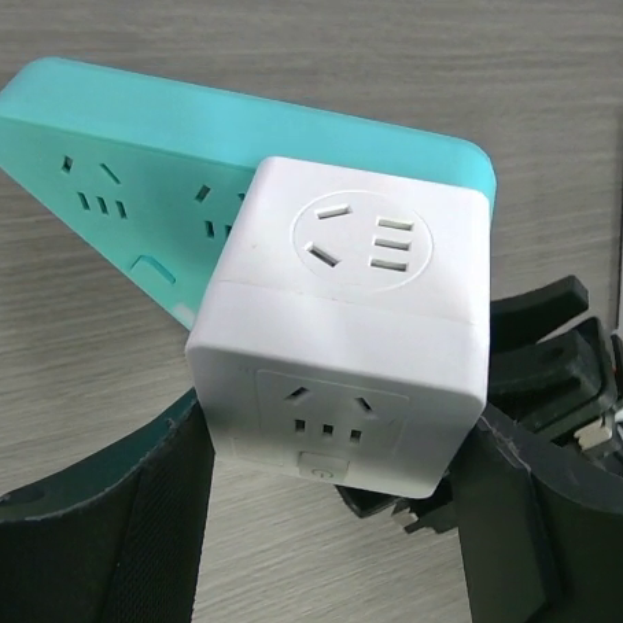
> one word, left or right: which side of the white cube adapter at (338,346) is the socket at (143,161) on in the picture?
left
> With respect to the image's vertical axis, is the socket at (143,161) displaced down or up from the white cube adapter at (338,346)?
up
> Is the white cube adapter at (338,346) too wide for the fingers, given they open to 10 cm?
no
